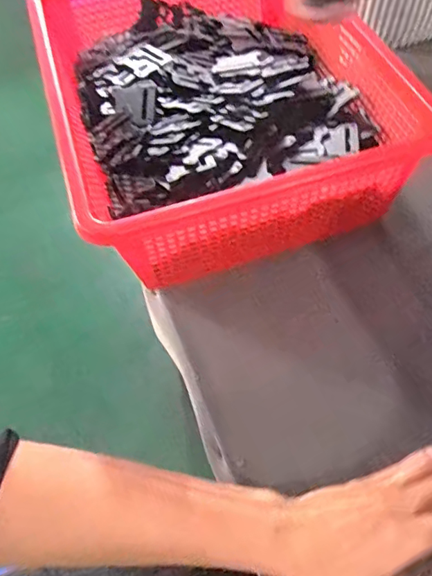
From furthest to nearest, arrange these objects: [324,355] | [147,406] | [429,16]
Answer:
1. [147,406]
2. [429,16]
3. [324,355]

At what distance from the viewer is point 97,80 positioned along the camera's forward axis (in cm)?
54.9

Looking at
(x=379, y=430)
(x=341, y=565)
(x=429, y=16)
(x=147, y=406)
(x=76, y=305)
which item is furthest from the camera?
(x=76, y=305)

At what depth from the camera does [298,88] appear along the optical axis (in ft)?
1.66

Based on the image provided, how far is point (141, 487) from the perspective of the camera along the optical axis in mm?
333

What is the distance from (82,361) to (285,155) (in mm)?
960

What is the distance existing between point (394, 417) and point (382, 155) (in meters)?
0.21

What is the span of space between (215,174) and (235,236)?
58 millimetres

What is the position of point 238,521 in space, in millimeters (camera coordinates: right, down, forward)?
(15, 146, 330)

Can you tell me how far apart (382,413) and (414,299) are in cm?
10.5

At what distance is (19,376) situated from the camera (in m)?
1.28

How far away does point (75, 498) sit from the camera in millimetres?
318

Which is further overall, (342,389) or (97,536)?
(342,389)

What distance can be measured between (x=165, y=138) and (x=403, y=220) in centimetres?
23.4

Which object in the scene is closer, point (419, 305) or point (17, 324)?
point (419, 305)

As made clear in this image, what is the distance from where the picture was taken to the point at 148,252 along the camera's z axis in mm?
413

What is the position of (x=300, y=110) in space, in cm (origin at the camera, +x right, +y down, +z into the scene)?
(8.6, -18.0, 50.9)

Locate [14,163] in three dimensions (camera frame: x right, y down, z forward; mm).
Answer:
(-570, -355, 1491)

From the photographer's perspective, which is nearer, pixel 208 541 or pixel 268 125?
pixel 208 541

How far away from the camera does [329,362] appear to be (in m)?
0.46

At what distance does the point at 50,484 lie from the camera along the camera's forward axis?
32.0 centimetres

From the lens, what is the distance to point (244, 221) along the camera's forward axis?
1.381 feet

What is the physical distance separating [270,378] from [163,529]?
180mm
